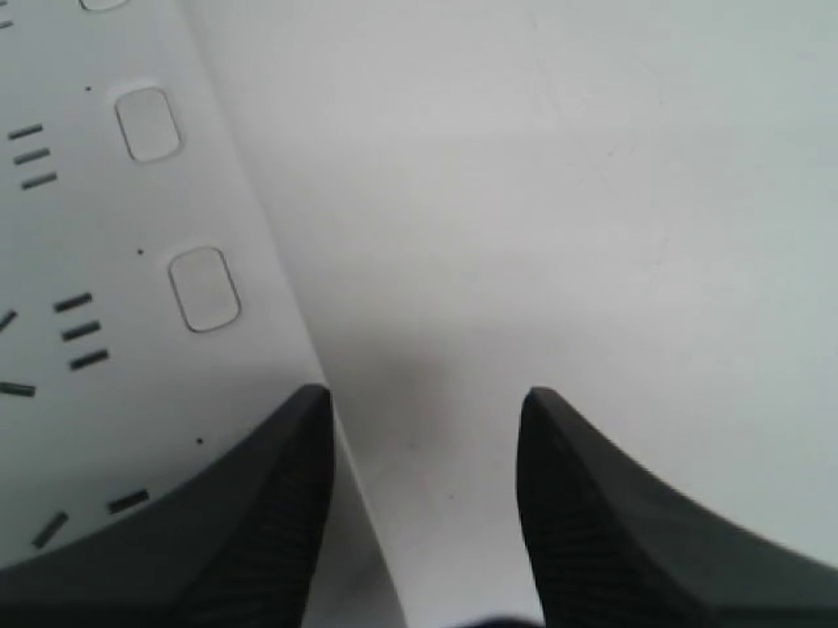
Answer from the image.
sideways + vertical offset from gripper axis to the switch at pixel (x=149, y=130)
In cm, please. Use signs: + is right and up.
-6.0, 5.5
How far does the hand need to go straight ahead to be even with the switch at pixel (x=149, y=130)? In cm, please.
4.7
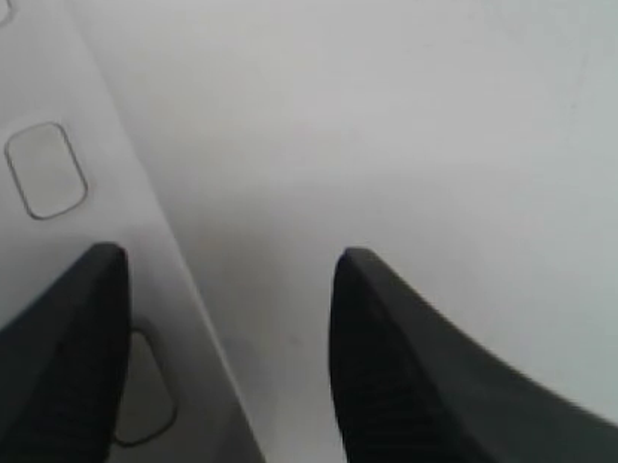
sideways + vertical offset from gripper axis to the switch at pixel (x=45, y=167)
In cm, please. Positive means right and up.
-3.2, 2.3
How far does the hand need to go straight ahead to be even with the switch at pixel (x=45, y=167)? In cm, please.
1.9
